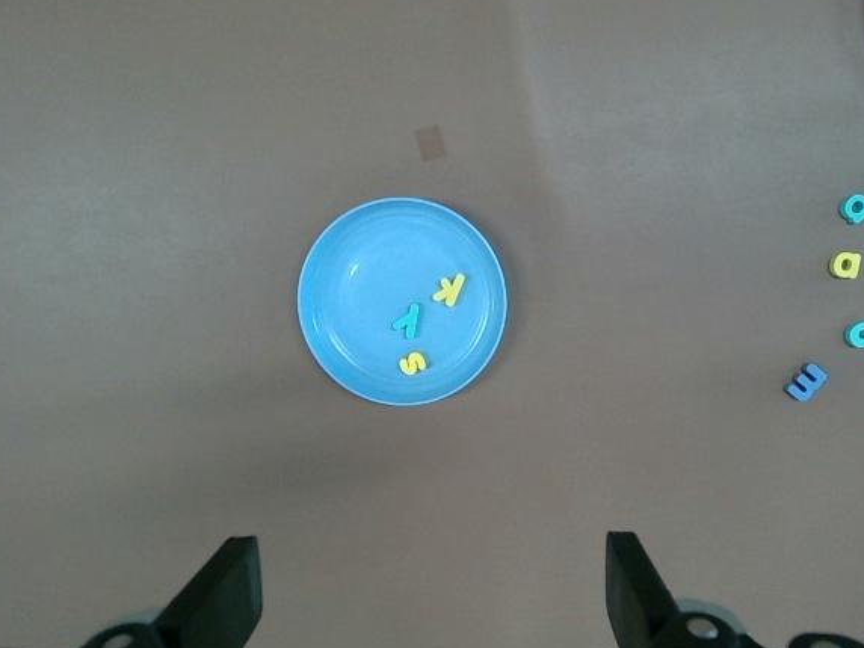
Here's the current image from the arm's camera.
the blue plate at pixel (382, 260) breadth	19.7 centimetres
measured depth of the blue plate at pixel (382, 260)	56.8 centimetres
